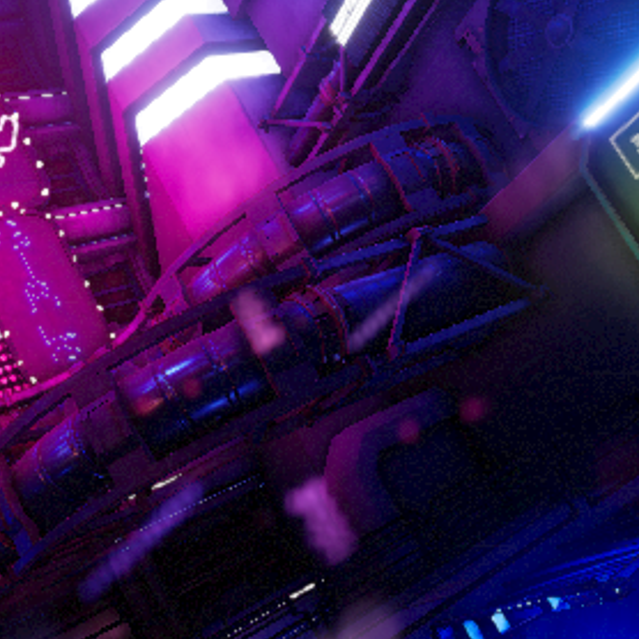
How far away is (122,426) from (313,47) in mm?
12890

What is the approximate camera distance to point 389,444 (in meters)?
16.5

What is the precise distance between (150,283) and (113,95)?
600 cm

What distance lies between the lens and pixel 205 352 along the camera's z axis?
462 inches

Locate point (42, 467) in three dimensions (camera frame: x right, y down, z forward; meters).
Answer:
(-4.68, 2.54, 11.95)

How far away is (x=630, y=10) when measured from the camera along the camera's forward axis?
15.4 metres

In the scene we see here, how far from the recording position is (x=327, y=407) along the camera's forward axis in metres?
13.7

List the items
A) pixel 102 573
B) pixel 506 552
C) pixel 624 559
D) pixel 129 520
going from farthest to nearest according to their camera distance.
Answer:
pixel 102 573
pixel 129 520
pixel 506 552
pixel 624 559

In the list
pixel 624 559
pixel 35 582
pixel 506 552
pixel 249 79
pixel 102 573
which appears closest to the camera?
pixel 624 559

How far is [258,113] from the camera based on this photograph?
892 inches

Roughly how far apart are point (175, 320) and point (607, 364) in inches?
332

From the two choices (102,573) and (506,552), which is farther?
(102,573)

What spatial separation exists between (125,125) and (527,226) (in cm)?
1425

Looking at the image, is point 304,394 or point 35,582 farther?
point 35,582

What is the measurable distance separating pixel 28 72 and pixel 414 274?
66.2 feet

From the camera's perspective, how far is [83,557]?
15.4m

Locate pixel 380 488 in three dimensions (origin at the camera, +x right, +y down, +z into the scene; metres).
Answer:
(1.30, 3.77, 15.82)

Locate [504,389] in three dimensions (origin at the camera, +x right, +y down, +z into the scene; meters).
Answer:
(4.12, 1.68, 16.69)

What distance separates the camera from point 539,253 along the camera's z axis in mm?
15198

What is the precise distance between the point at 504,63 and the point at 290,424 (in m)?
9.80

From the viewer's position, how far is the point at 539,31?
1693 cm

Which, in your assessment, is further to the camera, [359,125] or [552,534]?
[359,125]

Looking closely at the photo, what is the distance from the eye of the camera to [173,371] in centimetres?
1161
